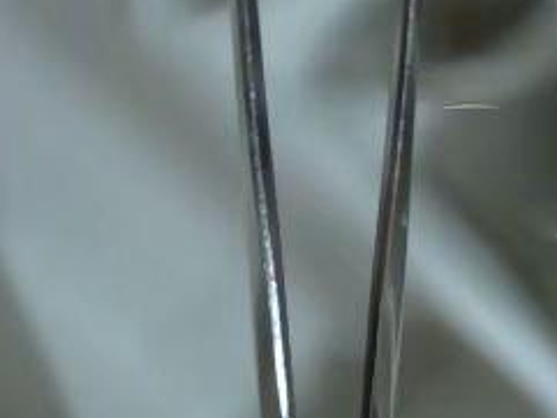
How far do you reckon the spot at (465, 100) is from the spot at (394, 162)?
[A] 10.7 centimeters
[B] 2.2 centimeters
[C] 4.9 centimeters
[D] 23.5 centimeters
[B] 2.2 centimeters
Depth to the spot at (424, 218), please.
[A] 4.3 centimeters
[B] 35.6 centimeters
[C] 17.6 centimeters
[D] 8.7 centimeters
[C] 17.6 centimeters
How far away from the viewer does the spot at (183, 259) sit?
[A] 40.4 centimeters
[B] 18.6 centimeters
[B] 18.6 centimeters
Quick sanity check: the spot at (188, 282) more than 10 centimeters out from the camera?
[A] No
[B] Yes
[B] Yes
